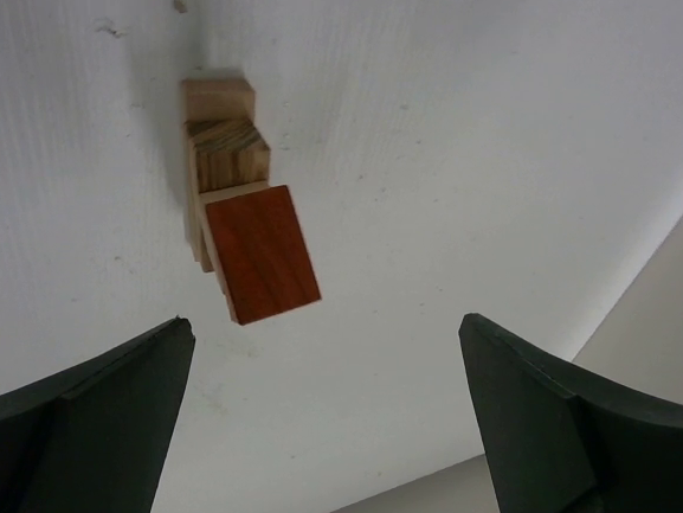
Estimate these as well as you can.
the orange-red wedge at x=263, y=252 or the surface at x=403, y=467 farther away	the surface at x=403, y=467
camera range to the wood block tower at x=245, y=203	15.7cm
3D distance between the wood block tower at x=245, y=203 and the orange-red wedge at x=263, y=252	1.8cm
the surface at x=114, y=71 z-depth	18.5cm
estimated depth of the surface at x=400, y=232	31.5cm
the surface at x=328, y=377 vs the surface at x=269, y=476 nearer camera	the surface at x=328, y=377
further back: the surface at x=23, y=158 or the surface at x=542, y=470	the surface at x=23, y=158
